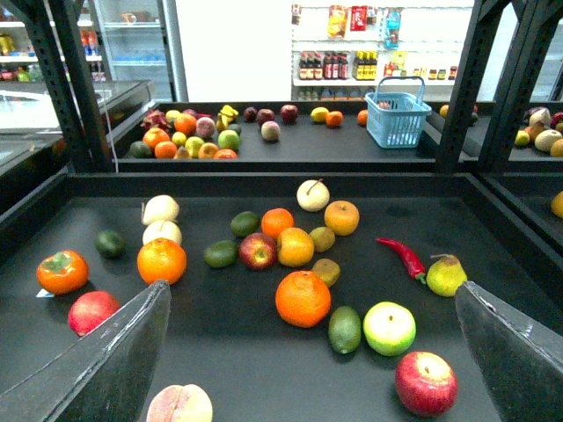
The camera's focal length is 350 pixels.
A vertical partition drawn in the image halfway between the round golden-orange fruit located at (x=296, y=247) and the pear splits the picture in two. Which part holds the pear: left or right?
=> Right
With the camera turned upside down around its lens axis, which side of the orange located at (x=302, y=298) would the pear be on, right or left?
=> Left
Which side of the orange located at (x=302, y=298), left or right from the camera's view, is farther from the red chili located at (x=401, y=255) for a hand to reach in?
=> Left
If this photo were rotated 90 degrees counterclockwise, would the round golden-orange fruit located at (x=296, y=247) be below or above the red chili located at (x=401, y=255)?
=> Below
